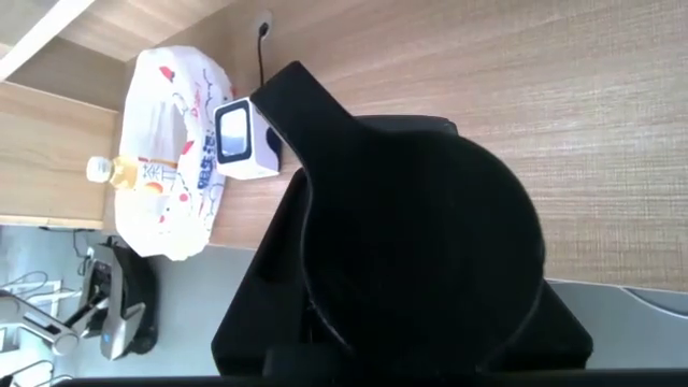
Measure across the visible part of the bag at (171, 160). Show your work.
Physical size ≈ 35.3 cm
Endpoints: (163, 254), (183, 46)
Apparent size = √((183 - 163)² + (254 - 46)²) = 209 px
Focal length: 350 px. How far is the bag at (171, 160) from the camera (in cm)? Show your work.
Depth = focal length · physical size / apparent size = 350 · 35.3 / 209 = 59.1 cm
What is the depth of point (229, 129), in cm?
54.5
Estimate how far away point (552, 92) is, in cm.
34.7
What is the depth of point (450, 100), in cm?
40.9
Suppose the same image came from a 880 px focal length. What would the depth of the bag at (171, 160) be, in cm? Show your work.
Depth = focal length · physical size / apparent size = 880 · 35.3 / 209 = 148.6 cm
